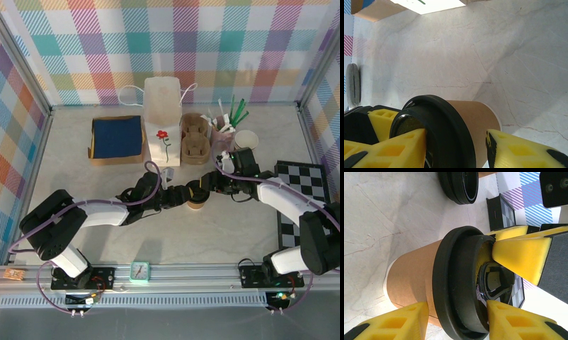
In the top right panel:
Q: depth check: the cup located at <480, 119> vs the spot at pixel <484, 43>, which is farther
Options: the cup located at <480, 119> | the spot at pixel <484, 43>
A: the spot at pixel <484, 43>
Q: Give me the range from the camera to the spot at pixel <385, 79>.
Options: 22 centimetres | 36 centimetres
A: 36 centimetres
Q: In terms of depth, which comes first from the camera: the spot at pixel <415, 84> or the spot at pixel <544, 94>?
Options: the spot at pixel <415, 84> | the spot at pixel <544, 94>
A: the spot at pixel <544, 94>
